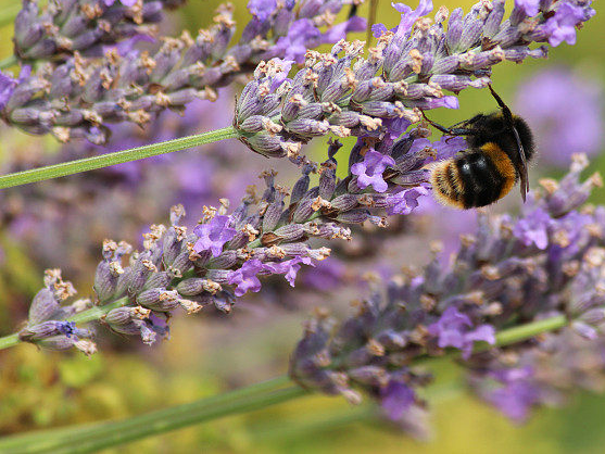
How long would a straight line from the bumblebee located at (484, 160) to the purple lavender floret located at (253, 238) be (cm)? Answer in JSON.
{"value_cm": 3.9}
how far between the point at (161, 77) and the point at (577, 249)
Answer in cm. Answer in JSON.
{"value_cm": 5.7}
Would you say the bumblebee located at (484, 160) sits under 40 centimetres away from the camera? Answer in JSON.
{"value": true}
Which is farther away in this picture, the point at (166, 192) or the purple lavender floret located at (253, 238)? Answer in JSON.
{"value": "point at (166, 192)"}
How far does the point at (135, 286) lie from the point of view of this shot (cm)? Answer in JSON.
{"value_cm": 13.3}
the camera and the point at (577, 249) more than 7 centimetres apart? Answer in JSON.
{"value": true}
From this vantage point, how far off is the point at (161, 77) (cm)? Answer in JSON.
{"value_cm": 14.7}
